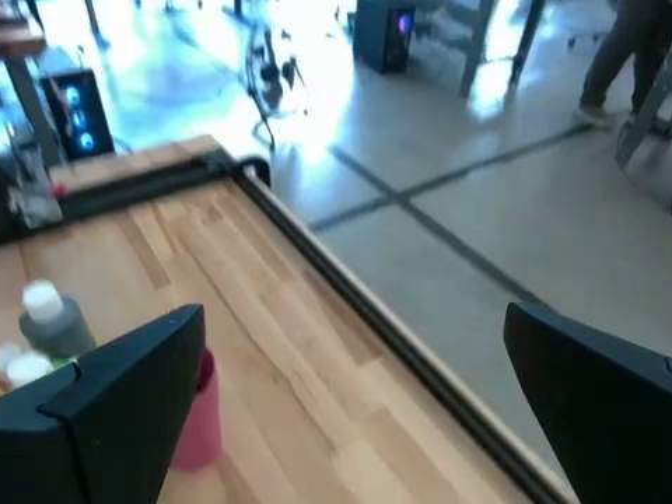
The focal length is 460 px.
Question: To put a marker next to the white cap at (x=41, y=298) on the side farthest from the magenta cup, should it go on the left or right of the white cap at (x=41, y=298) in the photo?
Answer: left

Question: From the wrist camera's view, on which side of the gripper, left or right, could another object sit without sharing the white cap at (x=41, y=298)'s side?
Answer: right

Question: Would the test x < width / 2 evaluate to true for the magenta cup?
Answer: yes

